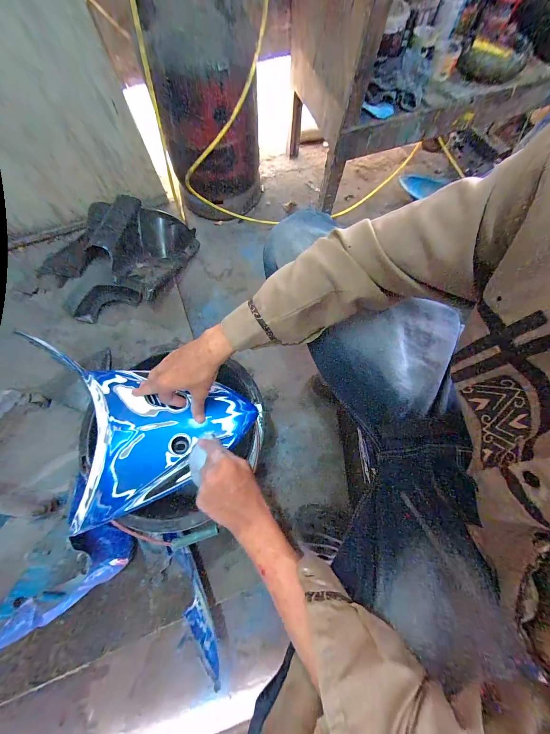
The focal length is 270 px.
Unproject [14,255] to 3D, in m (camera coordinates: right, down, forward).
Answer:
(-0.915, -0.394, 0.943)

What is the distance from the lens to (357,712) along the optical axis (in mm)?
214

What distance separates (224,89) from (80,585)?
4.139ft

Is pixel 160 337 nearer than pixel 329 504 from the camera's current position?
No

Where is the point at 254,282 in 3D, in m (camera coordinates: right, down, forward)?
(-0.066, -0.269, 0.850)

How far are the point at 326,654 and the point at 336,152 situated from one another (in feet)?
3.33

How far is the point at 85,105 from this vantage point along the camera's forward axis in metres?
0.71

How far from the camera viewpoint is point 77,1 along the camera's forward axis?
56.7cm

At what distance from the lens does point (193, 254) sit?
887 mm

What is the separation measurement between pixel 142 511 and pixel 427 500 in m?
0.44

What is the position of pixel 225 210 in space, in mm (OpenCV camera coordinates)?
(-160, -505, 865)

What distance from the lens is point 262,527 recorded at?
350mm

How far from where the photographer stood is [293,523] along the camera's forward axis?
2.096 feet

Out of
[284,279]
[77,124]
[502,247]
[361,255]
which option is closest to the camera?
[502,247]

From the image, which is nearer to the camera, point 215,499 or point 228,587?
point 215,499

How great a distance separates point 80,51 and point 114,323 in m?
0.63

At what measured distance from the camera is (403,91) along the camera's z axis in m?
0.72

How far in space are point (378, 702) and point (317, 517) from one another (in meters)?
0.44

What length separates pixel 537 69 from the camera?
81.7 centimetres

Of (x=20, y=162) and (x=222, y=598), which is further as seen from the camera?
(x=20, y=162)

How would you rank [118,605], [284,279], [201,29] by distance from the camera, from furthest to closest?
1. [201,29]
2. [118,605]
3. [284,279]

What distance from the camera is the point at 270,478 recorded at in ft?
2.27

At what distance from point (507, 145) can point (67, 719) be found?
86.50 inches
